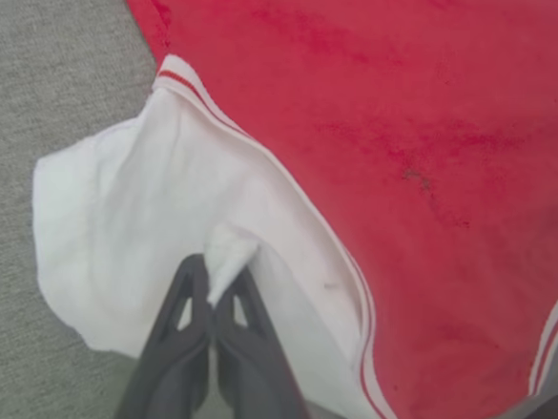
- How much farther away does the spot at pixel (527, 379) sit than the spot at pixel (7, 169) in inches? A rough figure will do. Leave out the unit.
= 2
- Using depth, how far is the spot at pixel (416, 211) from the spot at pixel (144, 41) in inches? A rough figure will do. Leave out the unit.
= 5
- What distance separates the spot at pixel (7, 169) from the spot at pixel (527, 379) in inches? A rough figure will do. Leave out the unit.
= 9
- Depth reading at the spot at pixel (296, 17) in inches? A rough figure will do. Leave out the unit.
= 8
- Camera distance of the spot at pixel (167, 177) in inches? A rough figure will do. Leave out the unit.
= 6
- Can you tell how far the spot at pixel (416, 211) is from the camera in inches? A rough figure will do. Leave out the unit.
= 8
